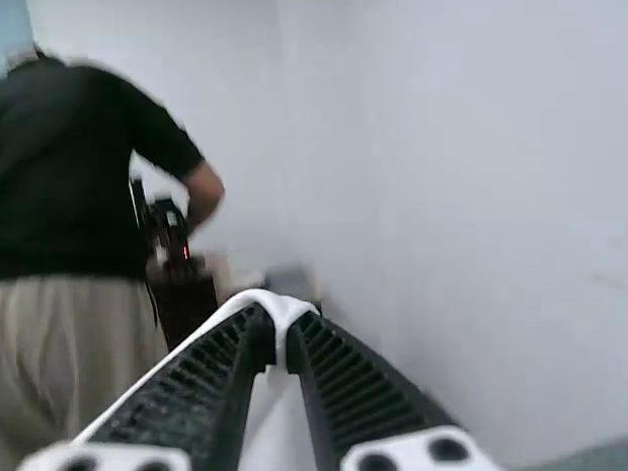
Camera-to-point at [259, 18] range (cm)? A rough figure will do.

146 centimetres.

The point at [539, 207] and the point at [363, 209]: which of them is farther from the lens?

The point at [363, 209].

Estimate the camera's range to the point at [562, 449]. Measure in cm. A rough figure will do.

71 centimetres.

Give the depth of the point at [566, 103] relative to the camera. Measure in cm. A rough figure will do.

62 centimetres.

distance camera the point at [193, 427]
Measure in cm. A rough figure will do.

8 centimetres.

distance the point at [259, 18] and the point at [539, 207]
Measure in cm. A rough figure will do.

113 centimetres.

